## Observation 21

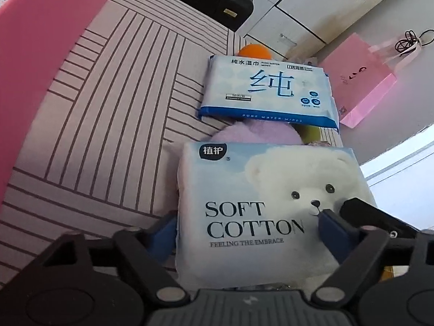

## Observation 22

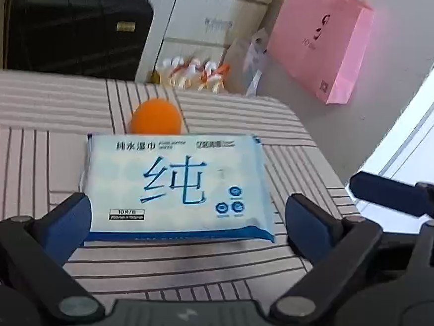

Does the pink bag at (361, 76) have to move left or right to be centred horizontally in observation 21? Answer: left
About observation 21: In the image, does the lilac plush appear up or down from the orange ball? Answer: down
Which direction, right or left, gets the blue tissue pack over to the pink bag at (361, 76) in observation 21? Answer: right
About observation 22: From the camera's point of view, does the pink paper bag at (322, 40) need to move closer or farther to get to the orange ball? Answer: closer
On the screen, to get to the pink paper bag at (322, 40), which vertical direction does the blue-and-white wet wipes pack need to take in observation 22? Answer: up
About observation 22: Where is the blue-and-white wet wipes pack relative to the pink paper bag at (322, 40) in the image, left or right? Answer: left
